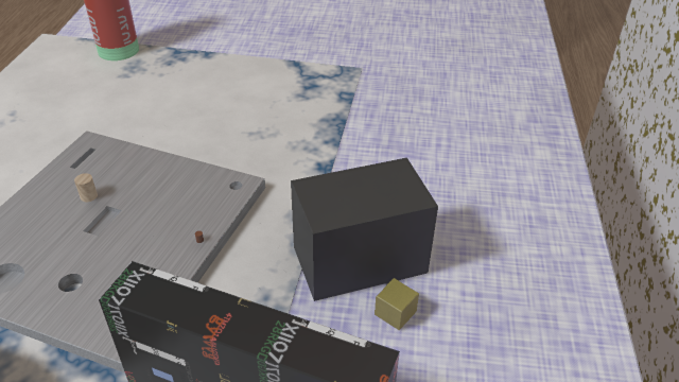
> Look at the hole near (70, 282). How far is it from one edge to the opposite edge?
1.7 cm.
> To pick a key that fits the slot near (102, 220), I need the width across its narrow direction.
1.4 cm.
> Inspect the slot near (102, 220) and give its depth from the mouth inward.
0.5 cm.
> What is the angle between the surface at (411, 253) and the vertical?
0 degrees.
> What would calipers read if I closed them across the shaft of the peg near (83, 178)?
1.4 cm.
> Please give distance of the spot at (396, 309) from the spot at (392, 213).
6.5 cm.
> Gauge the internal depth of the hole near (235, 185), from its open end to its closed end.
0.4 cm.
